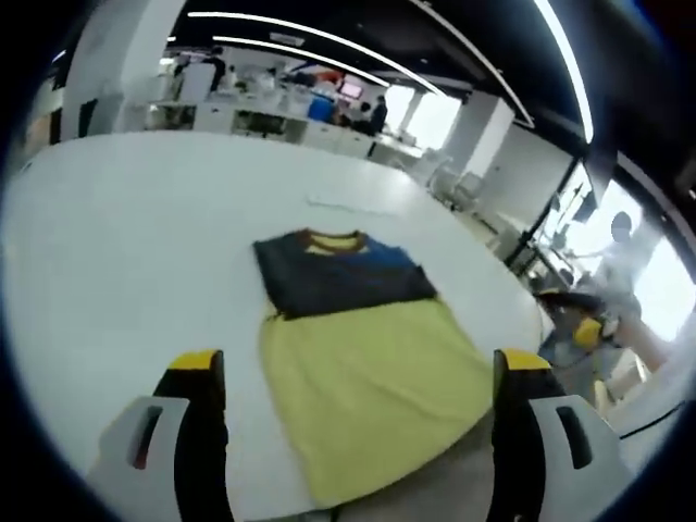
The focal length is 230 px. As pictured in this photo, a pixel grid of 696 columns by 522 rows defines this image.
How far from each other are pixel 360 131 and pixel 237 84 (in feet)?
11.991

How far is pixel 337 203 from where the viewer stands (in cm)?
62.2

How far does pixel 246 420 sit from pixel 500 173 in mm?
5745

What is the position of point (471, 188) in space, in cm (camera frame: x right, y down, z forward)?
(194.0, -112.9, 347.1)

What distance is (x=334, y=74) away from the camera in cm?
711.4

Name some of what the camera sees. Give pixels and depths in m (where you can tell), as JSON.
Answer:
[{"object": "T-shirt", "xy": [353, 353], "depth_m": 0.280}, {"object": "white table", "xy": [131, 239]}]

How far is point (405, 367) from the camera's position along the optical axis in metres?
0.290

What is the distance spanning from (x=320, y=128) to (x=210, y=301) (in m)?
2.350

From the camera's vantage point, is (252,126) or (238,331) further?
(252,126)

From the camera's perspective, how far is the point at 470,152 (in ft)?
11.996

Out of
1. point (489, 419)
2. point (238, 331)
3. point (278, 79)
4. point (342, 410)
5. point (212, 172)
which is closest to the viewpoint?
point (342, 410)

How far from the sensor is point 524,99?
2592 mm

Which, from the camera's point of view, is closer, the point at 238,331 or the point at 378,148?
the point at 238,331

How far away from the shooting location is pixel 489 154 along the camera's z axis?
12.391 ft

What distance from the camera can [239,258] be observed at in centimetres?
33.3

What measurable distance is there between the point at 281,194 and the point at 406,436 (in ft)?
1.852

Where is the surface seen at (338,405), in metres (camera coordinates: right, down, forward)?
(-0.021, 0.166, 0.217)

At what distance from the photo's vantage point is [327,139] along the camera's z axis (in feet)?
7.396
